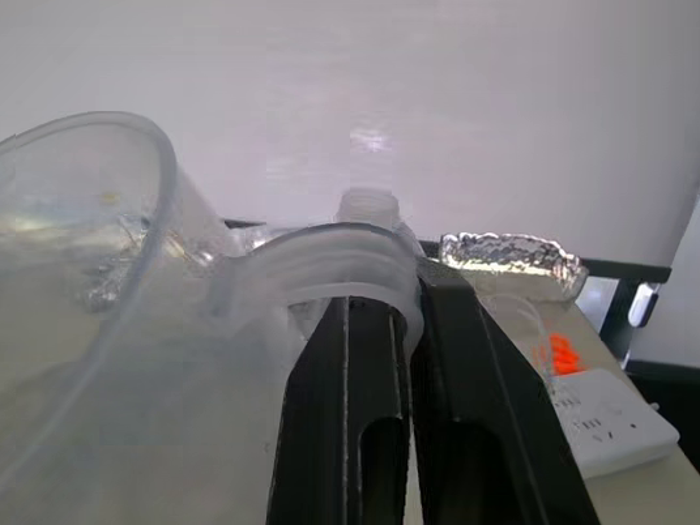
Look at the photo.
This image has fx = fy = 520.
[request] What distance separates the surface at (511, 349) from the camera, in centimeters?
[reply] 7.1 centimeters from the camera.
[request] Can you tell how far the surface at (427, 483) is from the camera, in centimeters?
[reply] 6.8 centimeters from the camera.
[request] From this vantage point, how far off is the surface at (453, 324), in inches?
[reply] It's 2.8 inches away.
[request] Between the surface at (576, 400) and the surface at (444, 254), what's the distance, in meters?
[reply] My estimate is 0.221 meters.
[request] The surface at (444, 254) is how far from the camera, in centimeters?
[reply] That's 58.9 centimeters.
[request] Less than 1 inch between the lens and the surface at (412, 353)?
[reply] no
